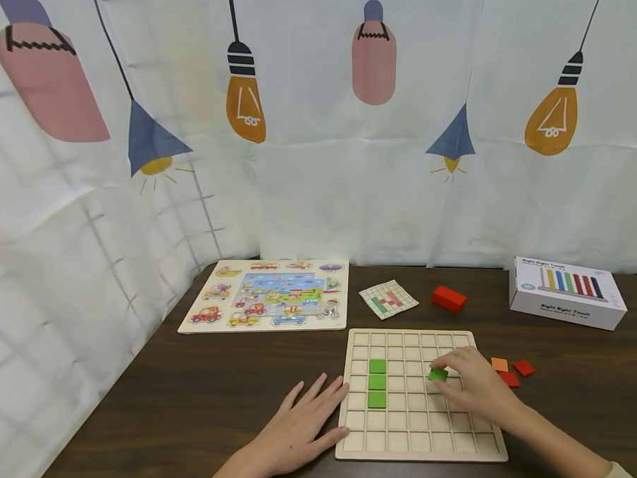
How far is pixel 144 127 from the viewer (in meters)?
0.59

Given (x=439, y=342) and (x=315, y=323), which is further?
(x=315, y=323)

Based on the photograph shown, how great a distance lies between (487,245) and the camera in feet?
2.33

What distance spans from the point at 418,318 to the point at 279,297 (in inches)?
11.08

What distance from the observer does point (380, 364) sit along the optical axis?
52.3cm

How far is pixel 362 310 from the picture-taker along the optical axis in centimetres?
63.4

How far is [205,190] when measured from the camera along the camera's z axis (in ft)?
2.38

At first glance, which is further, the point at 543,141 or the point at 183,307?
the point at 183,307

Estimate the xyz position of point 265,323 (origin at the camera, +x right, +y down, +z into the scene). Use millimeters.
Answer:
(-95, 174, 627)

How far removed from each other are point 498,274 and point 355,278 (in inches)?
13.16

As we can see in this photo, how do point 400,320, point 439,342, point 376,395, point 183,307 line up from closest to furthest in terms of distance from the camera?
1. point 376,395
2. point 439,342
3. point 400,320
4. point 183,307

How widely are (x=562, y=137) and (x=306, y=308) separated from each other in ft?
1.92

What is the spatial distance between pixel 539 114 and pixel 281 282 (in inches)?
23.77

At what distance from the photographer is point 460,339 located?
0.54 m

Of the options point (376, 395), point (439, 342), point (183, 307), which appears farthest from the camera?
point (183, 307)

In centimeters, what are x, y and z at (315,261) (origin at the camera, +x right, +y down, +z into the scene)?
(-0.5, 6.0, 78.2)

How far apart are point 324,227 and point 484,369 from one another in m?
0.45

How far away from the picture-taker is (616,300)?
50.8 centimetres

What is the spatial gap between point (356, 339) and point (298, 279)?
21.6 cm

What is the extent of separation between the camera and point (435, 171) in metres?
0.61

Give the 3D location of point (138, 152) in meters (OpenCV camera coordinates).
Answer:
(-0.283, -0.154, 0.593)

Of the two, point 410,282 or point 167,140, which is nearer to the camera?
point 167,140

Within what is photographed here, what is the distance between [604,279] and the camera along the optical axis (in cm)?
55.4
